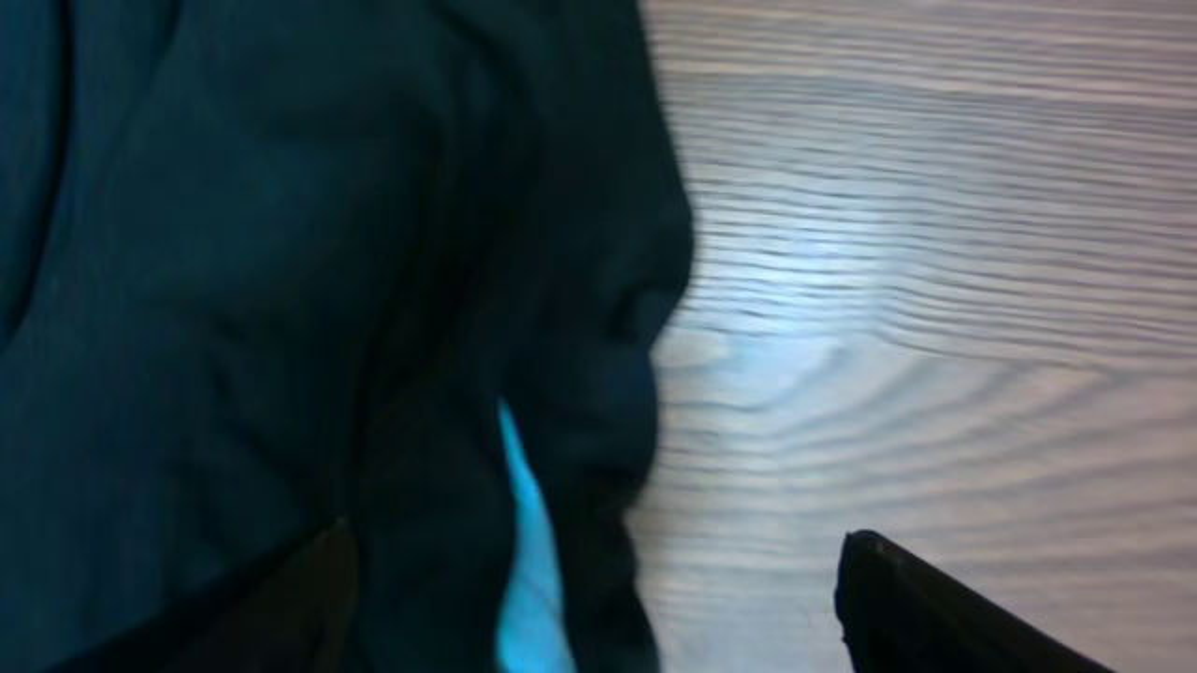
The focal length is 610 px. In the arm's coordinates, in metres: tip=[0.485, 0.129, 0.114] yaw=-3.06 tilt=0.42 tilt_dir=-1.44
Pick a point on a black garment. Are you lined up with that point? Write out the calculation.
Black garment: at (346, 214)
Where the gripper would land: (602, 448)
Offset right in the image: about -0.080 m
Offset up in the image: about 0.069 m
Image right, in the arm's axes = (cos(yaw), sin(yaw)) = (cos(-3.06), sin(-3.06)) = (-0.997, -0.082)
Image up, in the arm's axes = (-sin(yaw), cos(yaw)) = (0.082, -0.997)
Move = offset right * image right + offset up * image up = -0.080 * (-0.997, -0.082) + 0.069 * (0.082, -0.997) = (0.085, -0.062) m
Target = tip + move = (0.485, 0.129) + (0.085, -0.062) = (0.570, 0.067) m
Length of the move = sqrt(0.085^2 + (-0.062)^2) = 0.105 m
Lined up (within 0.02 m)? 0.105 >= 0.02, so no
